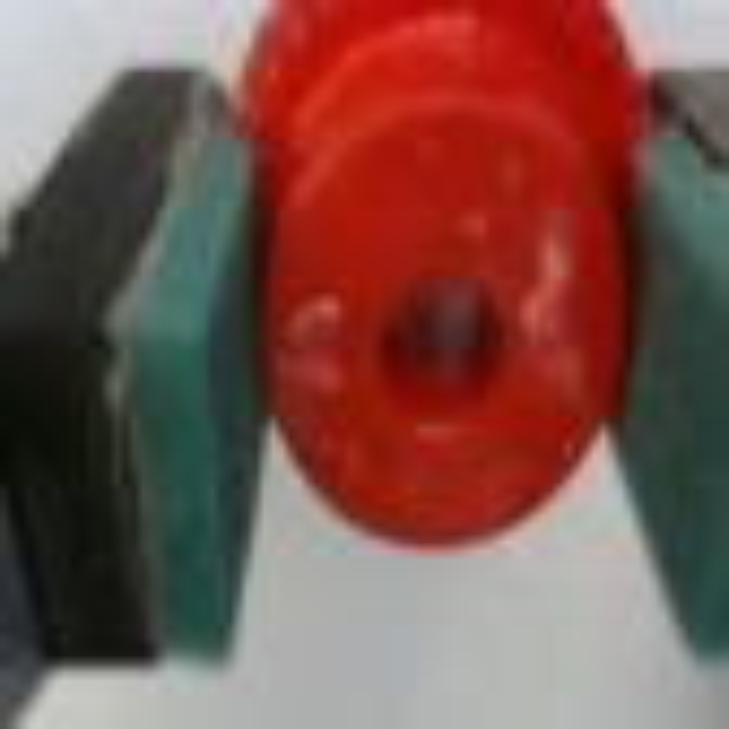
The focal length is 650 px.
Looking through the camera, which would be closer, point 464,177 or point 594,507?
point 464,177

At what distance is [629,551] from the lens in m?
0.317

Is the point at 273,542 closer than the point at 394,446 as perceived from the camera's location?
No

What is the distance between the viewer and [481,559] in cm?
30.7

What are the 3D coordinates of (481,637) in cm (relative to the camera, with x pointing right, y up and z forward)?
(5.9, -14.1, 32.0)

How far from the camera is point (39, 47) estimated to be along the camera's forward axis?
0.249 meters

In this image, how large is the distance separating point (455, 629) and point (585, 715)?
0.328 ft

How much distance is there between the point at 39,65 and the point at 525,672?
1.248 feet

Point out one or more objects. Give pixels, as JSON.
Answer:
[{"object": "red gear", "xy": [438, 316]}]

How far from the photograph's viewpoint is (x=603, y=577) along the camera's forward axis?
0.317 metres

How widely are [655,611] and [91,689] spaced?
0.314m

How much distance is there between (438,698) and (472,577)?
0.076m

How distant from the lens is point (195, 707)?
1.055 ft

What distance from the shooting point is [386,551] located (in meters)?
0.304

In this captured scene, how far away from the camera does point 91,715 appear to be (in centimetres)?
32.7

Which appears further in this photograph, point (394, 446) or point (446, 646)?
point (446, 646)

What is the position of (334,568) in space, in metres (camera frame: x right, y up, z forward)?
(-0.016, -0.097, 0.304)

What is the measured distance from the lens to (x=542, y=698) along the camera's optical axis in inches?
12.74
